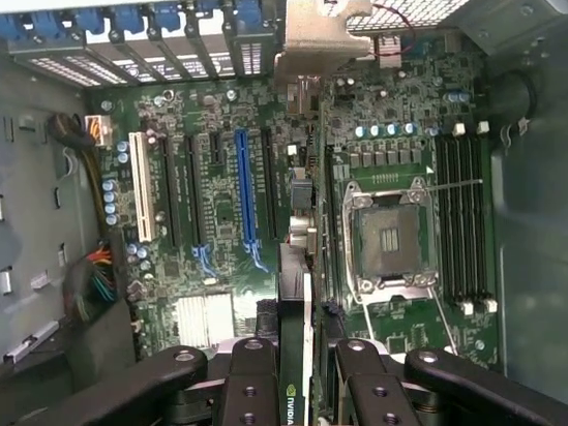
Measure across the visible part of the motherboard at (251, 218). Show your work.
Actual size ≈ 30.5 cm
Edge pixels: (123, 229), (489, 199)
Apparent size = √((489 − 123)² + (229 − 199)²) = 367 px
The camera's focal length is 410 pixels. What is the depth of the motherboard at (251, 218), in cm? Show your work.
Depth = focal length × actual size / apparent size = 410 × 30.5 / 367 = 34.1 cm
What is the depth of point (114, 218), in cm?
32.2
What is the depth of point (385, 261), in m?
0.340
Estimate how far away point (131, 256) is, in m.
0.324
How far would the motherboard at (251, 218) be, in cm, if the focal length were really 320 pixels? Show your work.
Depth = focal length × actual size / apparent size = 320 × 30.5 / 367 = 26.6 cm
